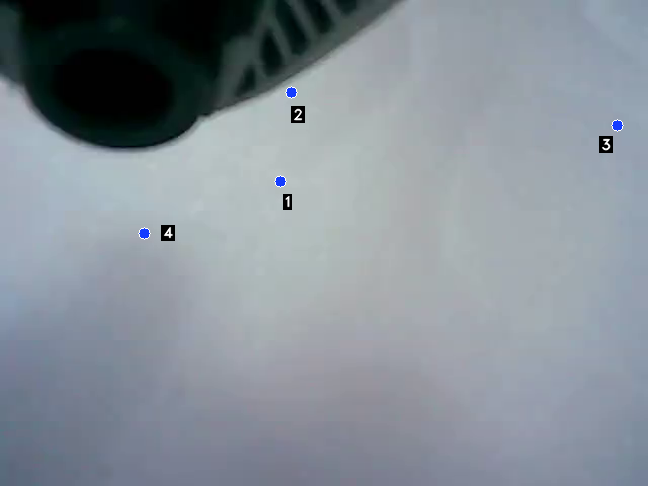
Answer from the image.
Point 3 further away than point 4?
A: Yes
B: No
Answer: B
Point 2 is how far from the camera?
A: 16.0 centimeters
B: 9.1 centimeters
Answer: A
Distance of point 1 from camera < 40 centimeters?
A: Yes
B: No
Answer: A
